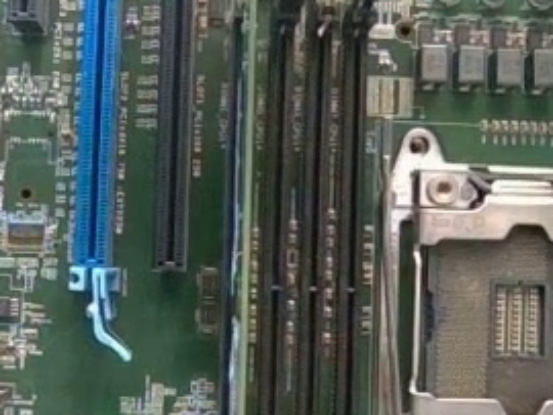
**How far back from the lens is pixel 171,50? Use cm. A rough figure will do.**
22 centimeters

**Find the distance between pixel 273,207 and the camera. Use cm. A rough figure will do.**
22 centimeters

**If you measured straight from pixel 406,234 to pixel 9,191 with a ruler, what would you get? Use cm. A rough figure will do.**
11 centimeters

**Estimate depth: pixel 271,117. Use cm. A rough figure will do.**
23 centimeters

**How far from the camera would you say pixel 410,50 is? Use cm. A rough figure will do.**
23 centimeters

**How far does pixel 9,191 lie from the point of view of this shot? Use cm. A rough figure will do.**
22 centimeters

**What's the camera's distance to pixel 406,234? Use cm. A rough figure will do.**
23 centimeters

**Report the depth value at pixel 279,119. Use cm. A rough figure will do.**
23 centimeters

